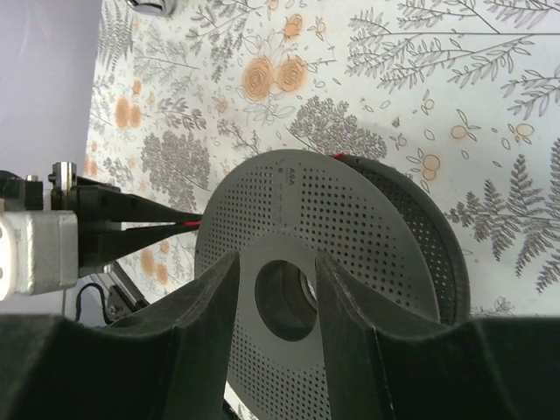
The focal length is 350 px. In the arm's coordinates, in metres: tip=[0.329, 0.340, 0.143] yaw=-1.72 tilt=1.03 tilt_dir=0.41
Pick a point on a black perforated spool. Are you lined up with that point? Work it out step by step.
Black perforated spool: at (289, 205)
Going straight down, the gripper lands at: (346, 243)
Gap right in the picture ≈ -0.041 m
Gap up in the picture ≈ 0.020 m
Picture right, in the arm's axes = (cos(yaw), sin(yaw)) = (cos(-1.72), sin(-1.72)) = (-0.149, -0.989)
Picture up, in the arm's axes = (-sin(yaw), cos(yaw)) = (0.989, -0.149)
Move = gap right * picture right + gap up * picture up = -0.041 * (-0.149, -0.989) + 0.020 * (0.989, -0.149) = (0.026, 0.038) m
Goal = tip + move = (0.329, 0.340) + (0.026, 0.038) = (0.355, 0.378) m
Distance to move = sqrt(0.026^2 + 0.038^2) = 0.046 m
Lined up (within 0.02 m)? 0.046 >= 0.02, so no
